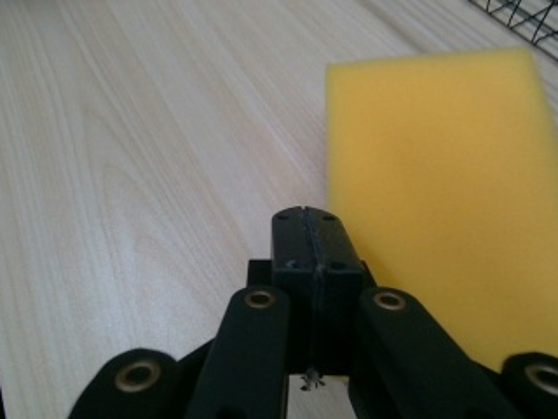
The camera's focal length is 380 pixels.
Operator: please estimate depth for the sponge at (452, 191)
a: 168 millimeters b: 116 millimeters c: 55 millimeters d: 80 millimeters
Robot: b
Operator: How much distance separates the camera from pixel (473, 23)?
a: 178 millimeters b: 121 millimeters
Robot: a
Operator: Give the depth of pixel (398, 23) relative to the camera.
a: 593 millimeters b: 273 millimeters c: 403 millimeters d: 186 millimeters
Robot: d
